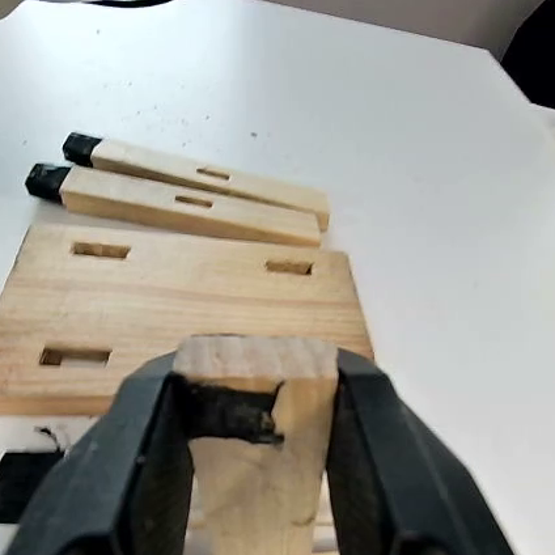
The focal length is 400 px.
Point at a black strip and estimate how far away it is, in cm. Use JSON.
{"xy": [46, 178], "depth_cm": 31.0}
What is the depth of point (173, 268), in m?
0.273
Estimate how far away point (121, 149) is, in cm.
34.2
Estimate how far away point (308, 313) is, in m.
0.269
